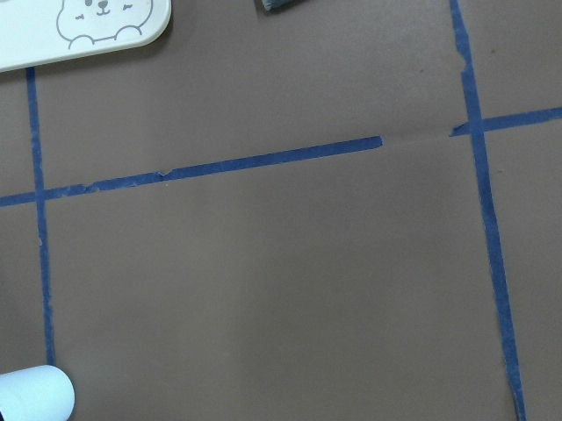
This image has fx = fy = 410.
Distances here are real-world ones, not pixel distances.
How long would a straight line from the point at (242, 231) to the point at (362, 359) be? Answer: They're about 5.6 inches apart.
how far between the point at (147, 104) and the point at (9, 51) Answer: approx 6.5 inches
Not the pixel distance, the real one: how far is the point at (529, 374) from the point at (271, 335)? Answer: About 7.8 inches apart.
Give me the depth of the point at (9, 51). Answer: Estimated at 16.0 inches.
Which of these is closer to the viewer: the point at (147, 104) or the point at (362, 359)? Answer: It's the point at (362, 359).
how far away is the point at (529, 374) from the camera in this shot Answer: About 11.9 inches.
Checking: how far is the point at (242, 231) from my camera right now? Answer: Estimated at 13.8 inches.
